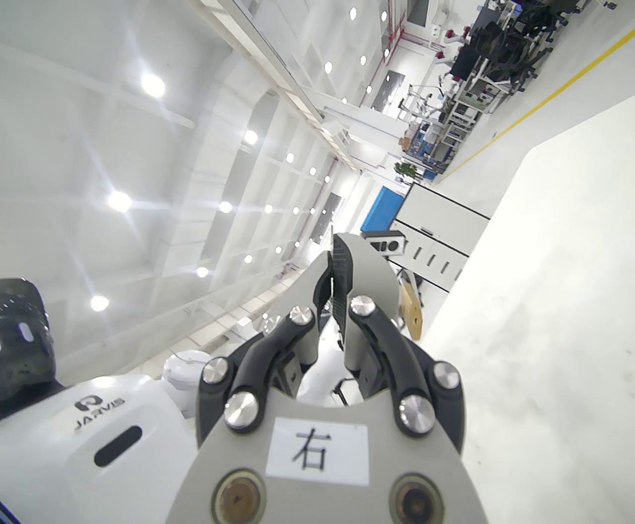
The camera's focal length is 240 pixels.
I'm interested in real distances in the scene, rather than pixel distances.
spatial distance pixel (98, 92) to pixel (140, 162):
0.78 m
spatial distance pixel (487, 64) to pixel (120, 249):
5.76 m
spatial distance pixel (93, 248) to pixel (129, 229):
0.44 m
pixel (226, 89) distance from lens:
3.03 m
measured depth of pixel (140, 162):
2.69 m
